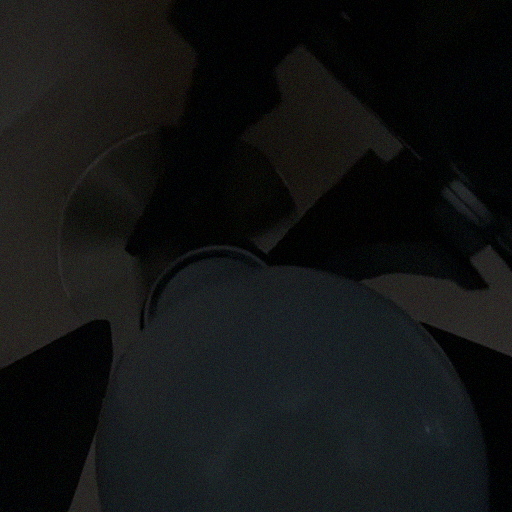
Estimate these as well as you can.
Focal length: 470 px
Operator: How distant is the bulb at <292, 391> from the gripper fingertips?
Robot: 4.8 centimetres
